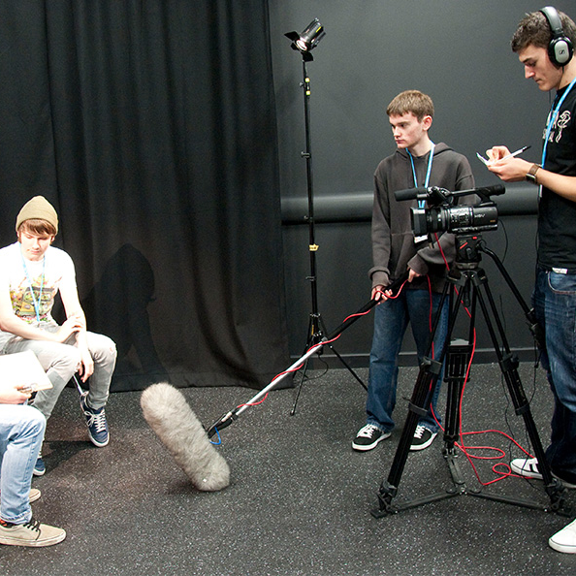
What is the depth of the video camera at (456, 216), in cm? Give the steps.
Edge pixels: (394, 196), (504, 192)
Real size ≈ 37.8 cm
Apparent size = √((504 - 394)² + (196 - 192)²) = 110 px
Focal length ≈ 650 px
Distance = focal length × real size / apparent size = 650 × 37.8 / 110 = 223.4 cm
